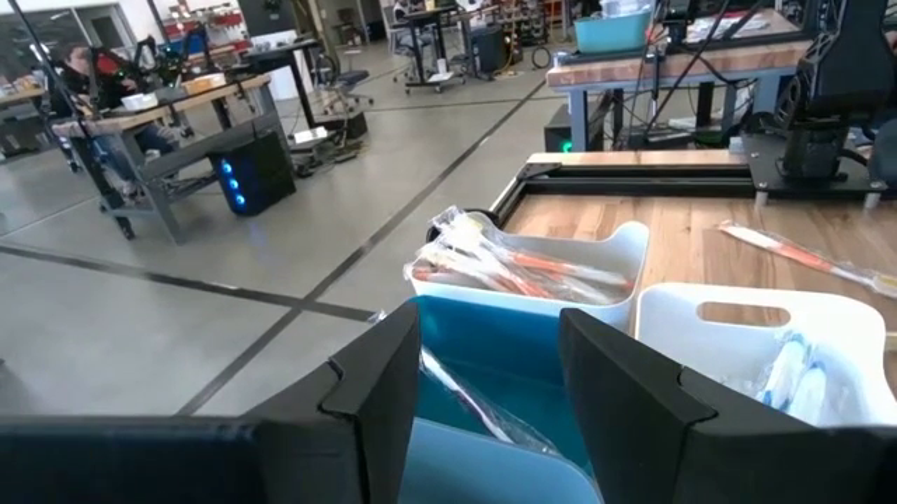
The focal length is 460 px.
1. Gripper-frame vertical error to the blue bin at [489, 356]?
down 0.162m
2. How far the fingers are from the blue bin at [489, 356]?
0.295m
